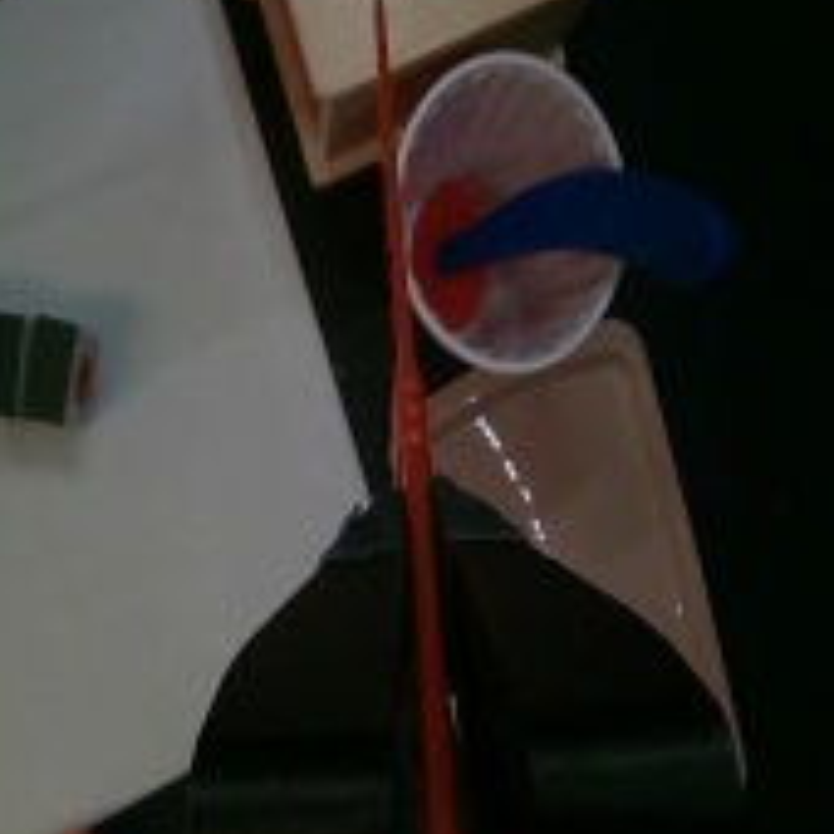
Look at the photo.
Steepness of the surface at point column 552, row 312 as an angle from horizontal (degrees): 77 deg
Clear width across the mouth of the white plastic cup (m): 0.09 m
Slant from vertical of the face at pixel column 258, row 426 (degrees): 90 deg
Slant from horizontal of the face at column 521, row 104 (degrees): 82 deg
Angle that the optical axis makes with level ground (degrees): 80 deg
